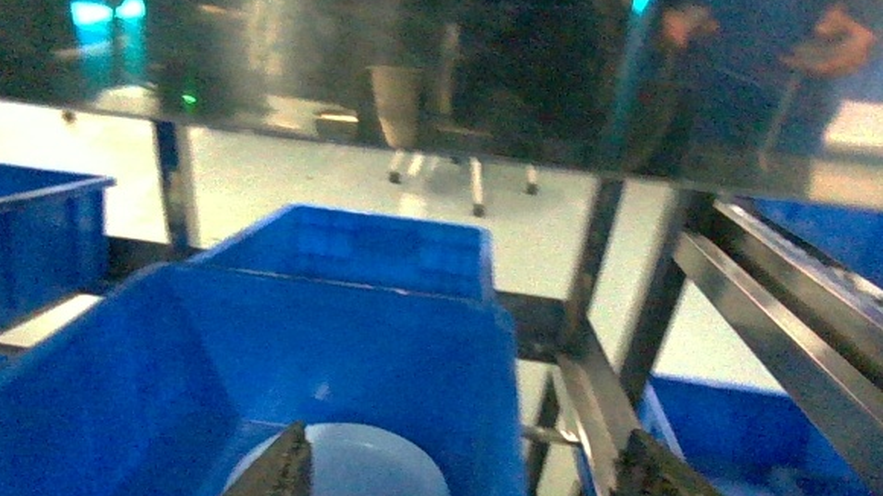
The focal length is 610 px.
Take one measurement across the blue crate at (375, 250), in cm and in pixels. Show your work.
Real span ≈ 32.6 cm
Edge pixels: (239, 233), (491, 265)
Apparent span = √((491 - 239)² + (265 - 233)²) = 254 px
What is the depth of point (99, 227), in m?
1.02
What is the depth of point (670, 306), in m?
0.90
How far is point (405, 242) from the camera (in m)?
1.00
